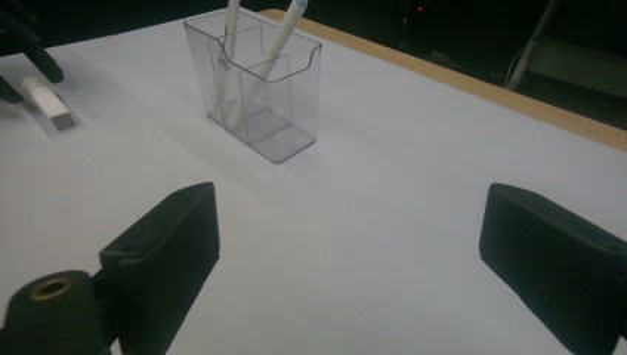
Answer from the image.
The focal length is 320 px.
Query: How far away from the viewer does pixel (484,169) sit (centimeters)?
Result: Looks like 32.0 cm.
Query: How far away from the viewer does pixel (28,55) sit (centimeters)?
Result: Looks like 35.9 cm.
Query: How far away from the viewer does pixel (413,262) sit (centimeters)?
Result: Looks like 23.8 cm.
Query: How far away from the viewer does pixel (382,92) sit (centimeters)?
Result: Looks like 42.9 cm.
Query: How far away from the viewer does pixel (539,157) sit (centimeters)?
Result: Looks like 33.7 cm.
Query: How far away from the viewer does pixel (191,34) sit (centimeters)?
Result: Looks like 29.9 cm.
